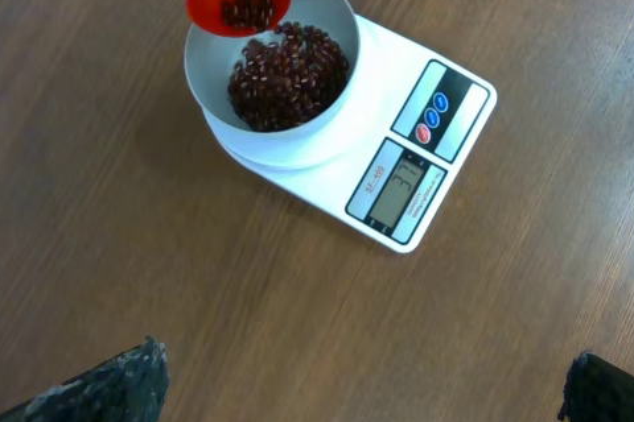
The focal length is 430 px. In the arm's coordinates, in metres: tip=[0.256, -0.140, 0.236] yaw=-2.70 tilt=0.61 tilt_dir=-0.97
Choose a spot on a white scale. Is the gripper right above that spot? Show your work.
White scale: pixel (400, 135)
Going straight down, the gripper lands at: (406, 312)
Error right in the image ≈ -0.003 m
Error up in the image ≈ 0.138 m
Image right, in the arm's axes = (cos(yaw), sin(yaw)) = (cos(-2.70), sin(-2.70)) = (-0.904, -0.427)
Image up, in the arm's axes = (-sin(yaw), cos(yaw)) = (0.427, -0.904)
Move = error right · image right + error up · image up = -0.003 · (-0.904, -0.427) + 0.138 · (0.427, -0.904) = (0.062, -0.123) m
Target = tip + move = (0.256, -0.140) + (0.062, -0.123) = (0.318, -0.263) m
Length of the move = √(0.062² + (-0.123)²) = 0.138 m
Lined up (within 0.02 m)? 0.138 ≥ 0.02, so no
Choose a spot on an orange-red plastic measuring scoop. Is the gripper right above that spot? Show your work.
Orange-red plastic measuring scoop: pixel (206, 3)
Going straight down, the gripper lands at: (406, 312)
Error right in the image ≈ -0.104 m
Error up in the image ≈ 0.172 m
Image right, in the arm's axes = (cos(yaw), sin(yaw)) = (cos(-2.70), sin(-2.70)) = (-0.904, -0.427)
Image up, in the arm's axes = (-sin(yaw), cos(yaw)) = (0.427, -0.904)
Move = error right · image right + error up · image up = -0.104 · (-0.904, -0.427) + 0.172 · (0.427, -0.904) = (0.167, -0.111) m
Target = tip + move = (0.256, -0.140) + (0.167, -0.111) = (0.423, -0.251) m
Length of the move = √(0.167² + (-0.111)²) = 0.201 m
Lined up (within 0.02 m)? 0.201 ≥ 0.02, so no
